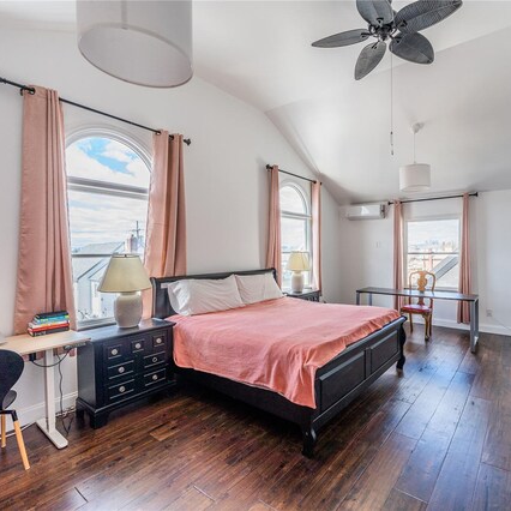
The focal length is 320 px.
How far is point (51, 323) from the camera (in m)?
2.50
